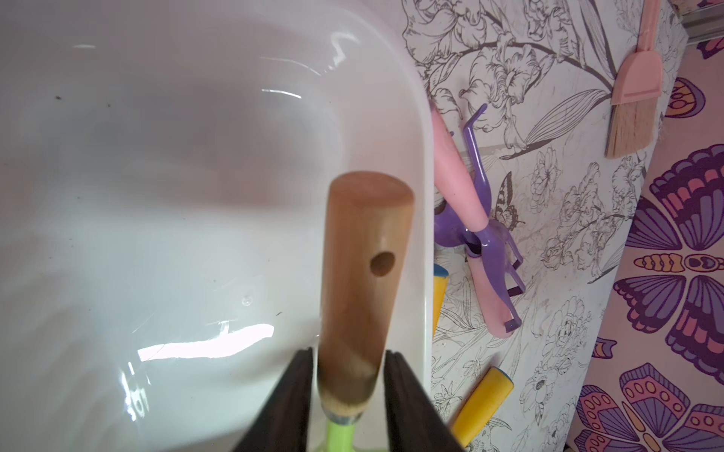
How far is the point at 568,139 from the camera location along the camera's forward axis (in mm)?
276

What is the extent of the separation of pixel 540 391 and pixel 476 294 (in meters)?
0.273

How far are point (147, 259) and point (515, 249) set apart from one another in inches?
12.10

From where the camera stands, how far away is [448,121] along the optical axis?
19.3 centimetres

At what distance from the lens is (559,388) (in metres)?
0.424

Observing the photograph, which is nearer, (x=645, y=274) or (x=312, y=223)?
(x=312, y=223)

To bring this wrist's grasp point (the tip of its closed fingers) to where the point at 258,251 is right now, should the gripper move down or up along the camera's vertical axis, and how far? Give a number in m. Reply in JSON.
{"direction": "up", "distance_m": 0.035}

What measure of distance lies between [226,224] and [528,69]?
0.270 m

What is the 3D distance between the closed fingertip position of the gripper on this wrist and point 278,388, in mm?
30

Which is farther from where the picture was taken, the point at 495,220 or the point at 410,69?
the point at 495,220

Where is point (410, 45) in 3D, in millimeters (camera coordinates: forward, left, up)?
(165, -40, 108)

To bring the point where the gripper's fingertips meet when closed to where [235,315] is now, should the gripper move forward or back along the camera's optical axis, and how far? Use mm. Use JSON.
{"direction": "forward", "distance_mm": 51}

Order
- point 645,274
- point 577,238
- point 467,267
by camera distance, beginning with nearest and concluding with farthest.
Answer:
point 467,267
point 577,238
point 645,274

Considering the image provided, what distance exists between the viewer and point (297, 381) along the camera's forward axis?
7.6 cm

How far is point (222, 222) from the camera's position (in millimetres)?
132

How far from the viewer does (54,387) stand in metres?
0.117

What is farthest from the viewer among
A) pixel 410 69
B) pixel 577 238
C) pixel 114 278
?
pixel 577 238

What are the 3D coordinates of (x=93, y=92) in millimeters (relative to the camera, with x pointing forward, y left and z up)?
(102, 104, 49)

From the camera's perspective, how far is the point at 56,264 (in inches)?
4.24

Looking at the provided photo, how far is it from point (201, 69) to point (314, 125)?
2.26 inches

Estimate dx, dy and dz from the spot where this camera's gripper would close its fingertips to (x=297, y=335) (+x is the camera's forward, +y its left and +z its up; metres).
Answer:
(0.072, 0.035, -0.019)

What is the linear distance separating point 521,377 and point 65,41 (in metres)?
0.502

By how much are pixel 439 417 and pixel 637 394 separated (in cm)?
62.7

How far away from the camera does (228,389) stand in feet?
0.503

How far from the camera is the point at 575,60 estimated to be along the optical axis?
0.252 m

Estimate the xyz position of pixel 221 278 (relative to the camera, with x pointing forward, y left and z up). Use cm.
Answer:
(13.8, 7.0, -2.9)

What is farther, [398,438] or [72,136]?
[72,136]
